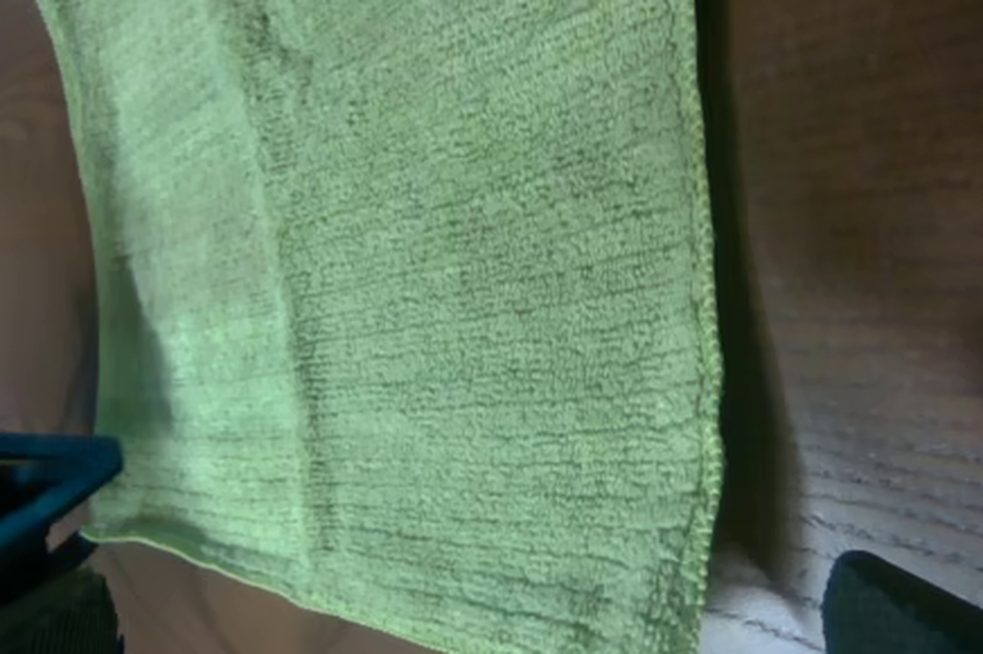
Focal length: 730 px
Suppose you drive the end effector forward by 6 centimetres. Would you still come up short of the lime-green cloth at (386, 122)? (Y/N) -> Y
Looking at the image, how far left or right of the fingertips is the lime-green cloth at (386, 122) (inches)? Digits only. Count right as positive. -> -0.7
